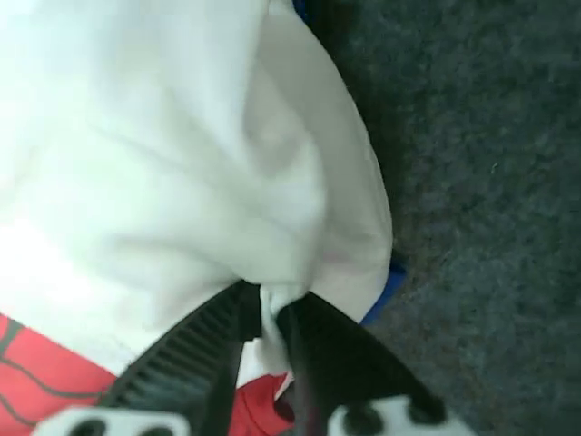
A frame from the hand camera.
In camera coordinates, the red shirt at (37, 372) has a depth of 14.9cm.
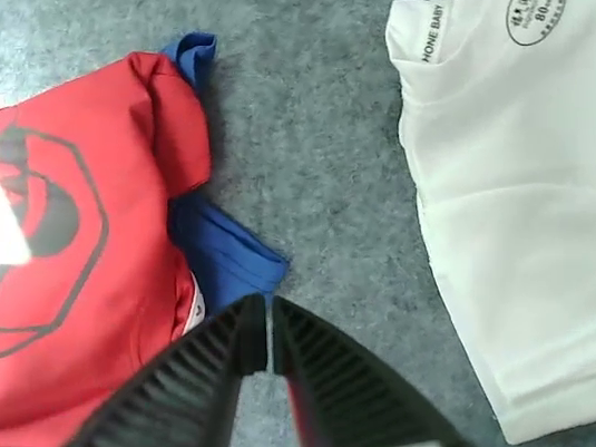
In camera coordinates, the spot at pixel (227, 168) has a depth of 27.5cm.
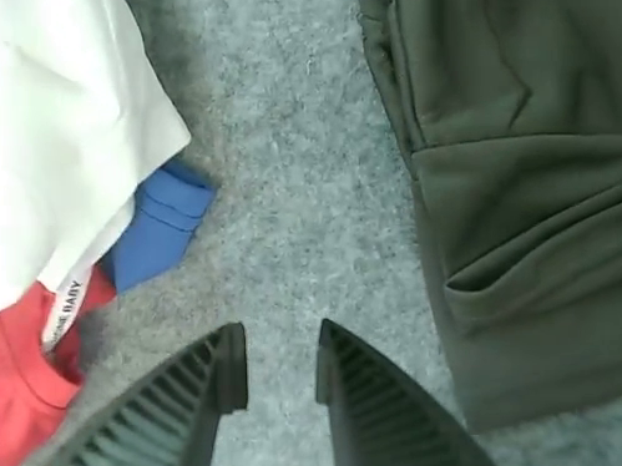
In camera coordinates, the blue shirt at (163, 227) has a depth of 20.5cm.
